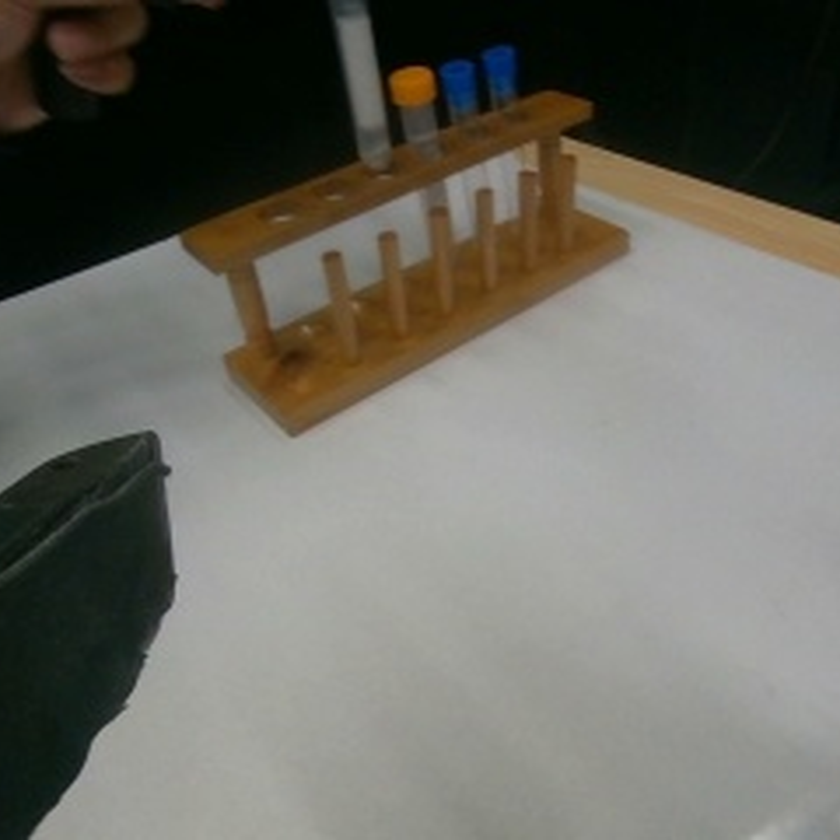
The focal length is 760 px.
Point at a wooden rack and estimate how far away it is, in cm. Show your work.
Pixel: (309, 365)
Opposite edges: (243, 330), (573, 203)
Apparent size = √((573 − 243)² + (330 − 203)²) = 354 px
Real size ≈ 19.2 cm
Distance from the camera = focal length × real size / apparent size = 760 × 19.2 / 354 = 41.2 cm
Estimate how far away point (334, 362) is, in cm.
38.1
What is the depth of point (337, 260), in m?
0.340
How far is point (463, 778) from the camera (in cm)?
23.3
